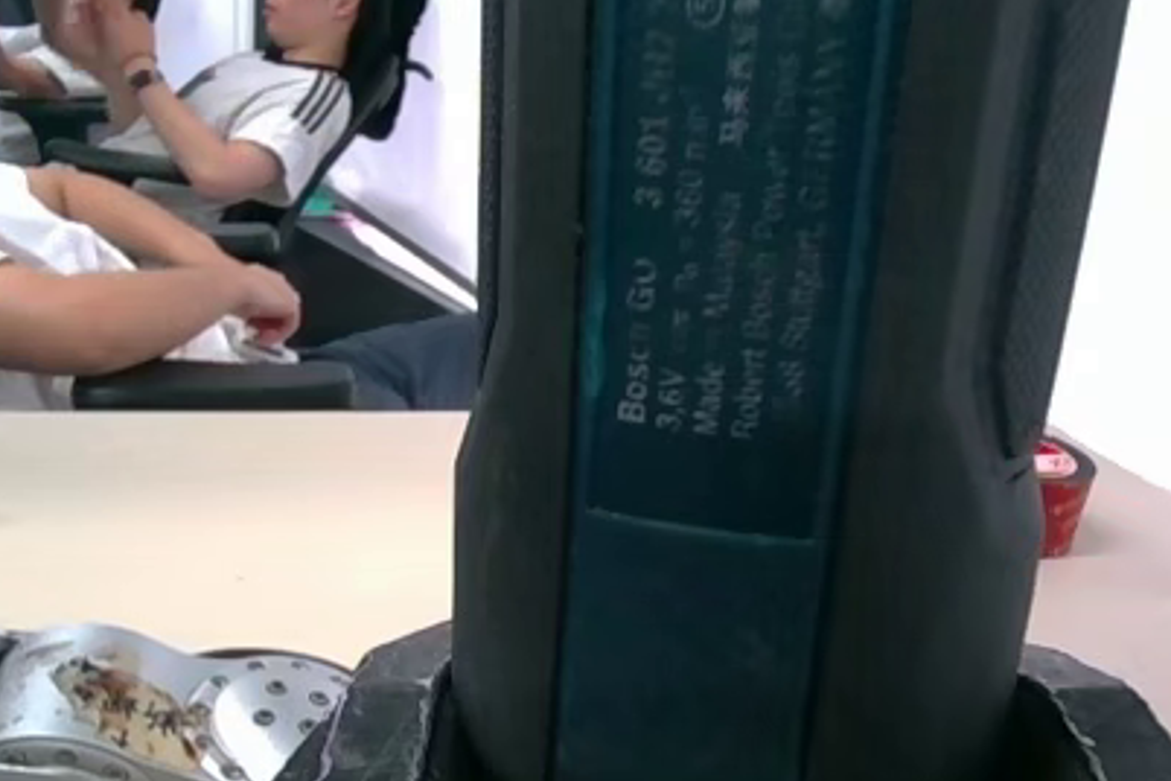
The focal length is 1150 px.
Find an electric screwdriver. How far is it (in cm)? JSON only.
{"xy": [796, 120], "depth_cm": 5.7}
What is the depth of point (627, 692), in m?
0.066
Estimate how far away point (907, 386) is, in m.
0.059
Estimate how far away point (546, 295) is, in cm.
6.2
